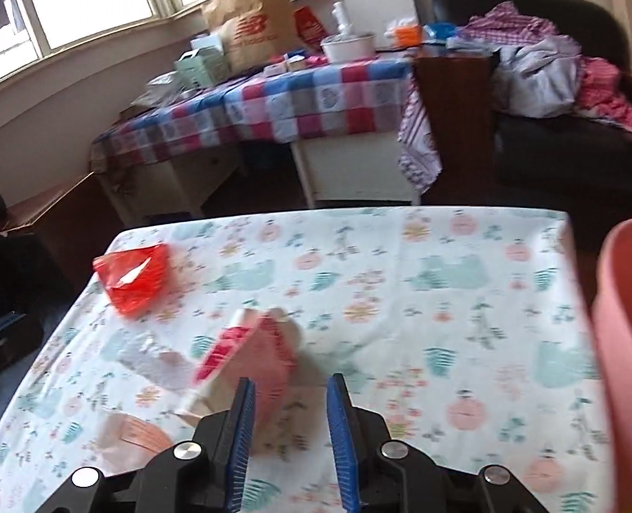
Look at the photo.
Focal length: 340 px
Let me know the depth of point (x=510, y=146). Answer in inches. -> approximately 29.1 inches
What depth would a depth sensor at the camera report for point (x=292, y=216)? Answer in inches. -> approximately 13.5 inches
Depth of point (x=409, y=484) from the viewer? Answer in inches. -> approximately 2.4 inches
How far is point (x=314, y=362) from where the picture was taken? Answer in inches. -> approximately 8.8 inches
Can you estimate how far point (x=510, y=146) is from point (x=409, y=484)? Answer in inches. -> approximately 35.0 inches
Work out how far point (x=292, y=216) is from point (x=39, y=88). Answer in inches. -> approximately 53.5 inches
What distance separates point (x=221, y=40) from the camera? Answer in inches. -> approximately 44.7 inches
